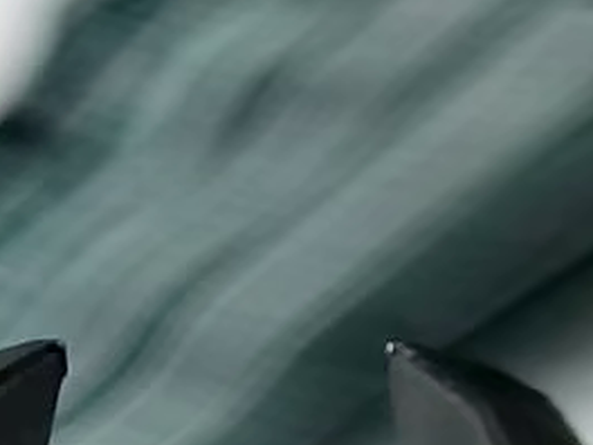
The surface at (439, 385) and the surface at (41, 401) sit about 5 cm from each other.
The surface at (439, 385) lies at roughly 8 cm from the camera.
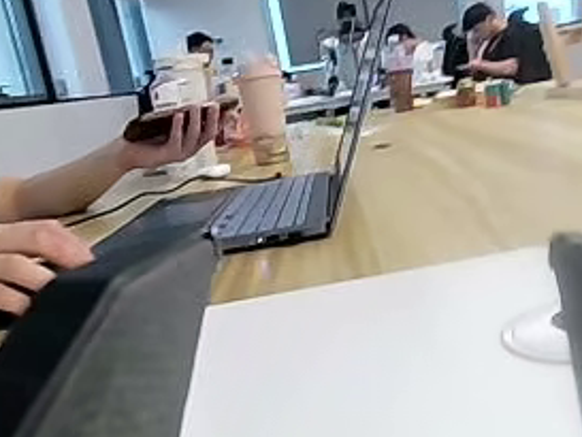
The surface at (499, 214) and the surface at (13, 376) sit about 45 cm from each other.
The surface at (13, 376) lies at roughly 7 cm from the camera.
